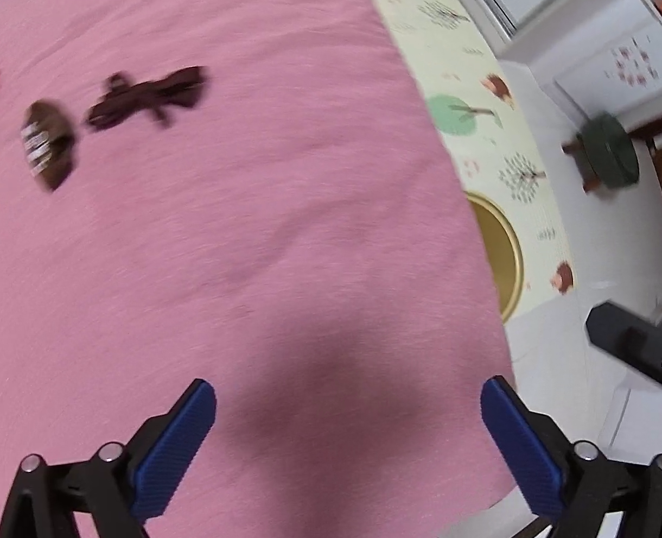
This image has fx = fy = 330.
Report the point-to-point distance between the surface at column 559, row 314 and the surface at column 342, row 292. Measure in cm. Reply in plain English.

Somewhere around 108 cm.

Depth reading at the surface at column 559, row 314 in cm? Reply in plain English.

97 cm or so.

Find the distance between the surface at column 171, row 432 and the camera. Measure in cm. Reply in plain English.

The surface at column 171, row 432 sits about 8 cm away.

